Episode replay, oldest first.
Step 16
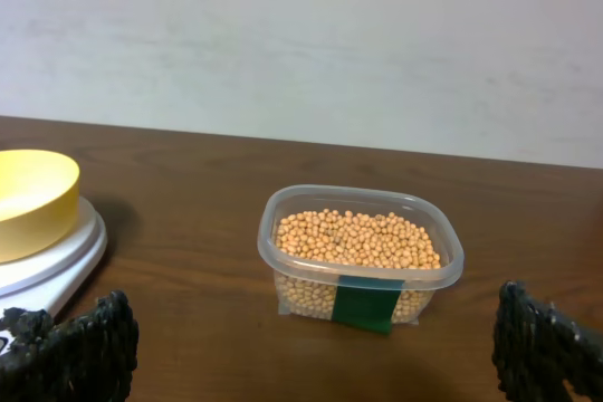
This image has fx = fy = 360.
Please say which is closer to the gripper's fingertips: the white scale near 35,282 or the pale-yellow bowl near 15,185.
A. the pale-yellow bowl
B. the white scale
B
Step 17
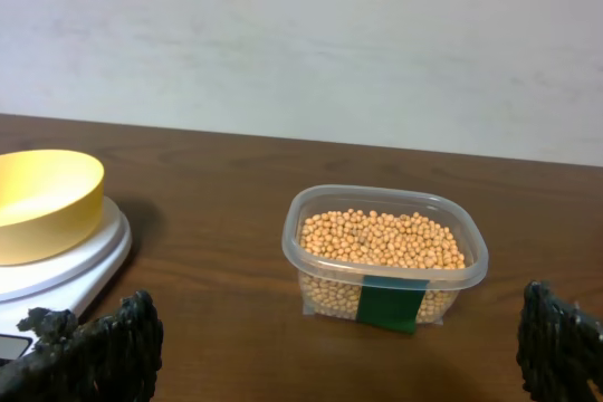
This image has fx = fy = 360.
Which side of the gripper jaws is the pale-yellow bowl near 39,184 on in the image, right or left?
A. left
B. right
A
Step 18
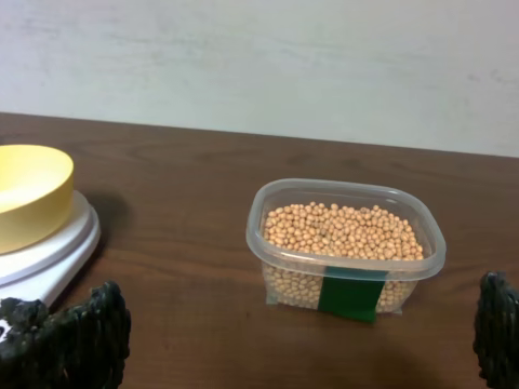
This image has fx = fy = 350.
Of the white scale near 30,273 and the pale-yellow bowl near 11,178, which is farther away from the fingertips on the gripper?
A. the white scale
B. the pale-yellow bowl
B
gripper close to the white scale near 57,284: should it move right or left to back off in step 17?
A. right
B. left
A
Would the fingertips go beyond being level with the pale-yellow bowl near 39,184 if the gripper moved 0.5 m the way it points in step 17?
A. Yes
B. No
A
